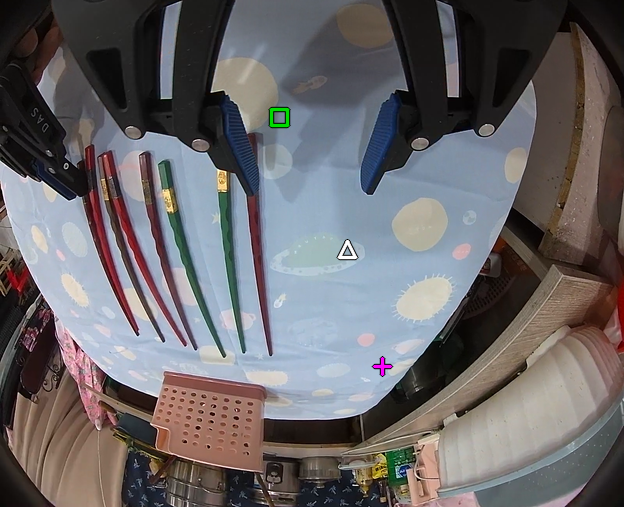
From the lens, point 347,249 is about 18.6 cm away.
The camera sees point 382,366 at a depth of 30.0 cm.
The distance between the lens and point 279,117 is 12.9 cm.
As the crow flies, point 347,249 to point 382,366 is 20.9 cm.
